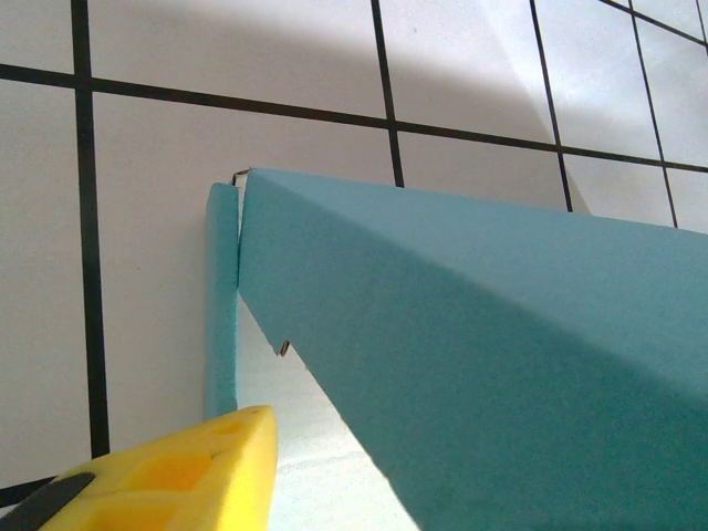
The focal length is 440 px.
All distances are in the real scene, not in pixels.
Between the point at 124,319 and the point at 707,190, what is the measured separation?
1.138 feet

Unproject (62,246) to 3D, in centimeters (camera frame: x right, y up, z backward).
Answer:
(-7.2, 0.5, -10.8)

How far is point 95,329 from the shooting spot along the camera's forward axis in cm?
10.8

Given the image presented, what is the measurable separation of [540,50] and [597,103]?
0.157ft

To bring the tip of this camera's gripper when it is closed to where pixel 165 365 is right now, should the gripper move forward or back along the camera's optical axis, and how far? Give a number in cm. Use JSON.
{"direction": "forward", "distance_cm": 2.1}

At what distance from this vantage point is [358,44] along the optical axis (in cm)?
16.3

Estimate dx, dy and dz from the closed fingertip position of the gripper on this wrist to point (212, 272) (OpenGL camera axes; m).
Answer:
(-0.040, 0.033, -0.027)

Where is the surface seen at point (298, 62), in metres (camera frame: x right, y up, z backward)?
(-0.018, 0.070, -0.149)

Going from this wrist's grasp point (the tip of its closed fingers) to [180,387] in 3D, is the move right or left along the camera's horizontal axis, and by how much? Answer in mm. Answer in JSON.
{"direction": "left", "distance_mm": 47}

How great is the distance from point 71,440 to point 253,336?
0.050 metres

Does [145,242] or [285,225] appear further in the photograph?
[145,242]

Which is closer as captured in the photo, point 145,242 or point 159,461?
point 159,461

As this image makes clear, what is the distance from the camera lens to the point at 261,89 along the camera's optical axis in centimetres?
14.1

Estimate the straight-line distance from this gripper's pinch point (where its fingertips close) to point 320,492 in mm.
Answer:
49

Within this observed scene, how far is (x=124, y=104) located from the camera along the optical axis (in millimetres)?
120

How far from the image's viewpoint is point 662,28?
29.1 centimetres

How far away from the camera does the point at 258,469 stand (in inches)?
3.14

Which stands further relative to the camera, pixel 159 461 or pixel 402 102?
pixel 402 102

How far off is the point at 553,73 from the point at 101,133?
21.0 cm

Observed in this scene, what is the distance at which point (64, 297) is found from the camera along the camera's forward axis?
106 mm

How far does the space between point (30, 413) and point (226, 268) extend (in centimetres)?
5.6

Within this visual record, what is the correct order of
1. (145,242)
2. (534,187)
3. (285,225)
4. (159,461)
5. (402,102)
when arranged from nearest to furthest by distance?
(159,461)
(285,225)
(145,242)
(402,102)
(534,187)

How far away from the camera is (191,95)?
129 mm

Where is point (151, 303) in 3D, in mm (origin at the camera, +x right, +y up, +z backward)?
(-53, -9, -115)

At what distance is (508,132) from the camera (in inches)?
7.76

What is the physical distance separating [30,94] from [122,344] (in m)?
0.067

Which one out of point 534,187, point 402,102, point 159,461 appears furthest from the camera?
point 534,187
